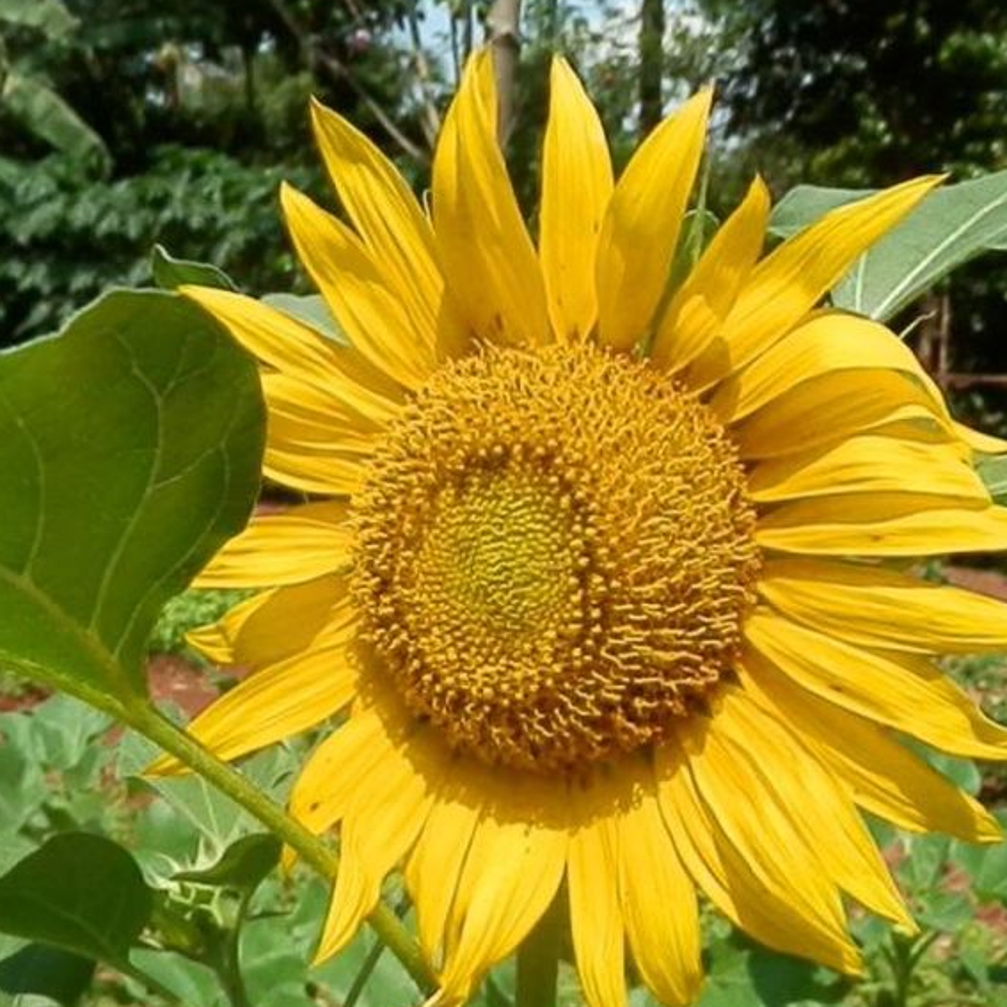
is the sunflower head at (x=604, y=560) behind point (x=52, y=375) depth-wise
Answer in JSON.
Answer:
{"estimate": true}
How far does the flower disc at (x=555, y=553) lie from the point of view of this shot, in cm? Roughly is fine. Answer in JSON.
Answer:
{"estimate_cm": 58}
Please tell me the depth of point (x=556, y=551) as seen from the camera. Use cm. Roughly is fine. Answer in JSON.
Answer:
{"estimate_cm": 58}
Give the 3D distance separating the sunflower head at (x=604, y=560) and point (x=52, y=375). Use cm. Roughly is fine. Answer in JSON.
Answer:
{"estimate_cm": 17}
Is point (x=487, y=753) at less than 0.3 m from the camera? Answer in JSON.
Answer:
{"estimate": false}
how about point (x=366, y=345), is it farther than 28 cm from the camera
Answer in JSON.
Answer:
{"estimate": true}
